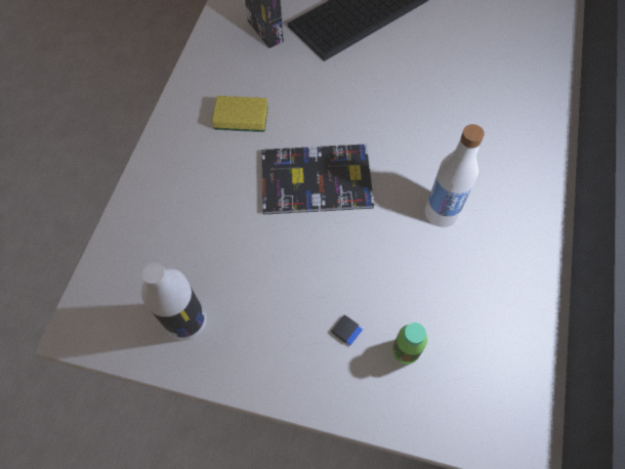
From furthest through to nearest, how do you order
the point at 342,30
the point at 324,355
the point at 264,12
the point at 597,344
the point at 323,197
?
1. the point at 342,30
2. the point at 264,12
3. the point at 323,197
4. the point at 324,355
5. the point at 597,344

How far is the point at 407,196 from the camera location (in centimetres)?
100.0

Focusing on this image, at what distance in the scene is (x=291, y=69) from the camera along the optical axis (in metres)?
1.144

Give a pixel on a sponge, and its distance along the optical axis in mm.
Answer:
(240, 113), 1059 mm

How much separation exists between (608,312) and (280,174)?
57.5cm

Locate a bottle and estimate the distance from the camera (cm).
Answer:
[409, 343], 79.1 cm

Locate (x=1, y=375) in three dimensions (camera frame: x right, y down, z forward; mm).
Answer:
(-844, 383, 1493)

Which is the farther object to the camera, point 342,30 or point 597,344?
point 342,30

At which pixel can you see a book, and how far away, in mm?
[316,179], 1008 mm

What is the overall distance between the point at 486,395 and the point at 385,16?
80.4cm

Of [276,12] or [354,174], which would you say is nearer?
[354,174]

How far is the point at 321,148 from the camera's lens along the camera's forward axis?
1040 mm

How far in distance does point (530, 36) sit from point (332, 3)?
0.432m

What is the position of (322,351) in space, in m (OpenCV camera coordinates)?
(0.016, 0.185, 0.873)

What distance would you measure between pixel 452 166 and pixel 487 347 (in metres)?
0.292

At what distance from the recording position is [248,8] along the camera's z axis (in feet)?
3.811

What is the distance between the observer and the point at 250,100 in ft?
3.523

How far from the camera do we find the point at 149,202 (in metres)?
1.002

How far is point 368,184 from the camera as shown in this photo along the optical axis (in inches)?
39.45

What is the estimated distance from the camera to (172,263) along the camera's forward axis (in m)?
0.947

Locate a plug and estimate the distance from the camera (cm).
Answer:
(347,329), 87.9 cm
